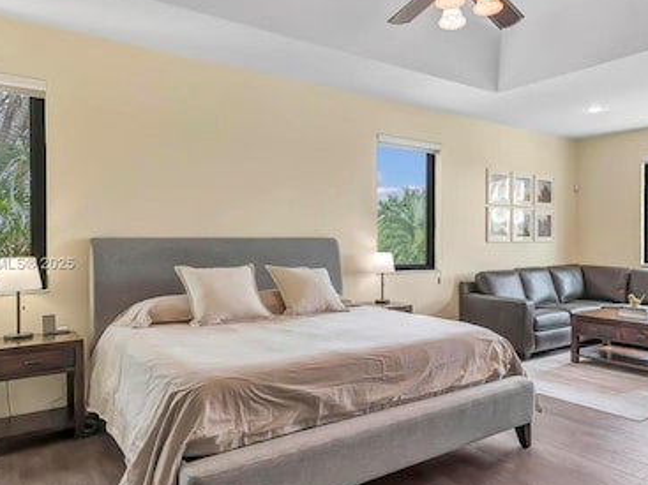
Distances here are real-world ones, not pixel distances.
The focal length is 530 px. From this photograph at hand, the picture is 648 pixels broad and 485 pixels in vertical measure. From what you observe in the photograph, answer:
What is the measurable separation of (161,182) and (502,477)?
3169 millimetres

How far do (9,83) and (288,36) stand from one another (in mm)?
1786

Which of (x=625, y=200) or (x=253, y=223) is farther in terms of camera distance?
(x=625, y=200)

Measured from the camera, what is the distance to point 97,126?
13.3ft

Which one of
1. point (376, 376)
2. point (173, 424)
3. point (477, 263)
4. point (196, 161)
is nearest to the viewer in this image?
point (173, 424)

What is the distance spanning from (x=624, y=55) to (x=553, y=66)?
0.59 metres

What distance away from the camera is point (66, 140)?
12.9 feet

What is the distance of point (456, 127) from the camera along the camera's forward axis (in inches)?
233

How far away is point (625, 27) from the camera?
3541 mm

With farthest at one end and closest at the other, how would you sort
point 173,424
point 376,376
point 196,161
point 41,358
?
point 196,161, point 41,358, point 376,376, point 173,424

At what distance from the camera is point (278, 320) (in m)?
3.76

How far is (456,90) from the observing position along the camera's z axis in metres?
4.83

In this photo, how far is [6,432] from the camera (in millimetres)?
3441

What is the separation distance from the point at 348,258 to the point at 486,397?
8.38 feet

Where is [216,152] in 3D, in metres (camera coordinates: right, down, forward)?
(-0.82, -0.71, 4.48)

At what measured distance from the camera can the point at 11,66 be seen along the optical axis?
12.6ft

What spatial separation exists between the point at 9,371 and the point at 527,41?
14.3 ft

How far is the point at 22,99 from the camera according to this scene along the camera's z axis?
13.0ft

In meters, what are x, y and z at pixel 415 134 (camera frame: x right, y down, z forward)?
(1.00, -1.14, 5.59)

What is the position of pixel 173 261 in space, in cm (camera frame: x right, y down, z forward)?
(-108, 15, 417)

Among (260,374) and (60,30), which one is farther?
(60,30)

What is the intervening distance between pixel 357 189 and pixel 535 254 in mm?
3009

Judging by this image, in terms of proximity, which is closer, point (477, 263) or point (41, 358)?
point (41, 358)
